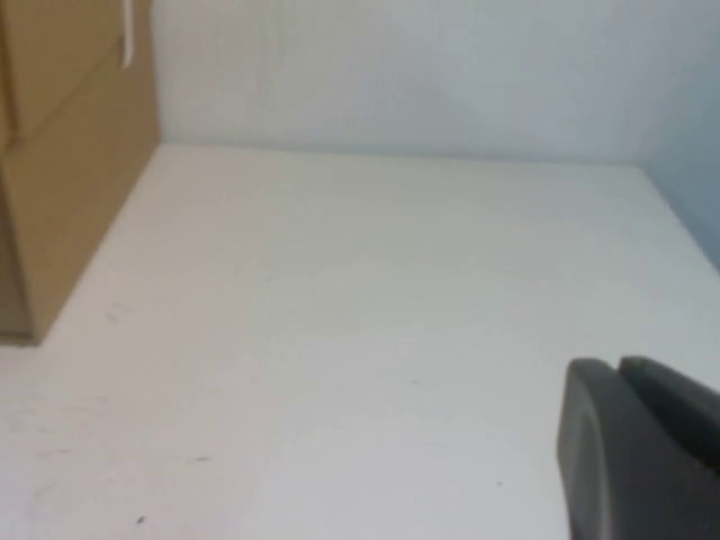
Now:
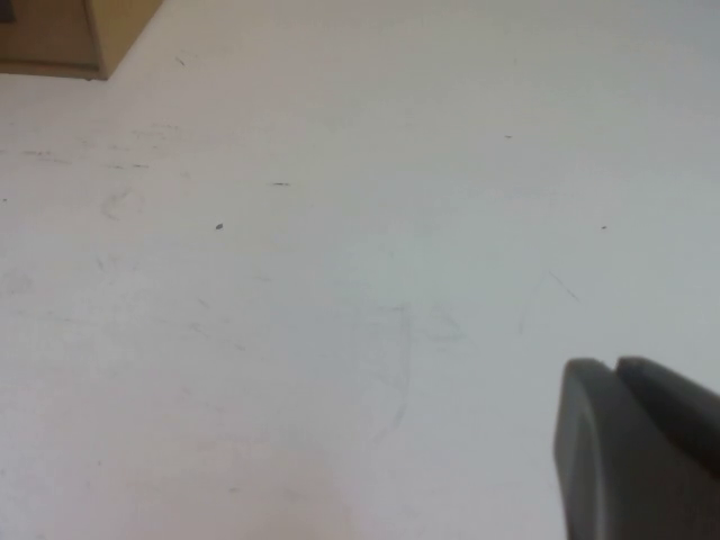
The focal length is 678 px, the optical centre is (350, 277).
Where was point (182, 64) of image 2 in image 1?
[113, 321]
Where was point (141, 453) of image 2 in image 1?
out of view
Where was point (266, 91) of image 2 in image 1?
[193, 348]
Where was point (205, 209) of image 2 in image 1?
[129, 500]
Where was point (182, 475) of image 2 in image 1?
out of view
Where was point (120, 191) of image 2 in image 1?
[46, 483]
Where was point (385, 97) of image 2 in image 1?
[305, 348]
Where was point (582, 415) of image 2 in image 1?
on the gripper
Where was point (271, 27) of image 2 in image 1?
[200, 271]
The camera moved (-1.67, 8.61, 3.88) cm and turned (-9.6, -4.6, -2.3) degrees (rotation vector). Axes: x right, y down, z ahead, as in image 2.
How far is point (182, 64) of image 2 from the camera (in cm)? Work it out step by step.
In image 1: (113, 321)
Lens distortion: small
With the camera's turn undone = (113, 321) rotated by (9.6, 4.6, 2.3) degrees = (172, 199)
Disparity in y = 199 - 64 = 135 px
Pixels from centre = 199 - 277 = -78 px
Depth = (focal length * move down - pixels from centre * move ahead) / disparity = (678 * 8.61 - (-78) * 3.88) / 135 = (5837.58 - (-302.64)) / 135 = 6140.22 / 135 = 45.5 cm
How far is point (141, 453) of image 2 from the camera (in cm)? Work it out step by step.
In image 1: out of view, so can't triangulate
Depth ≈ 24.6 cm
